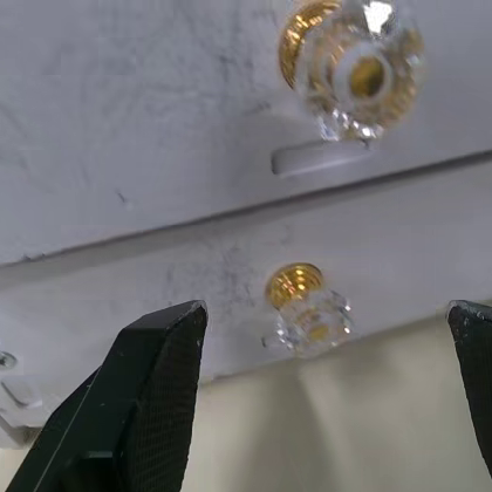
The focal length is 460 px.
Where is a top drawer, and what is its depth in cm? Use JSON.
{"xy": [76, 122], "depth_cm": 6.7}
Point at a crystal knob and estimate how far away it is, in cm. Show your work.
Pixel: (349, 53)
Endpoints: (281, 70), (423, 70)
Apparent size = 423 - 281 = 142 px
Actual size: about 2.2 cm
Depth = focal length * actual size / apparent size = 460 * 2.2 / 142 = 7.1 cm
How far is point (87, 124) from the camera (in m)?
0.07
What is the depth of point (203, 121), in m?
0.07
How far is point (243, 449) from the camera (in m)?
0.12
